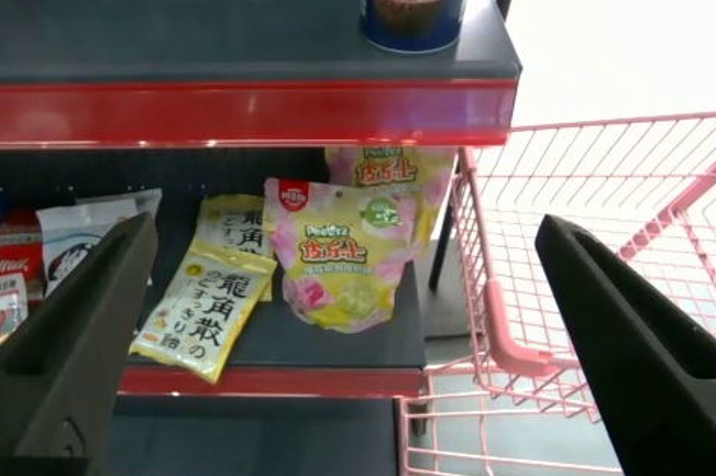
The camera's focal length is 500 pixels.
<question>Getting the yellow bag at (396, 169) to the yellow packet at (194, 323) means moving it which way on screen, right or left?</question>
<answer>Left.</answer>
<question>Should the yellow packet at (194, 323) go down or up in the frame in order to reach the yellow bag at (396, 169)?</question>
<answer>Up.</answer>
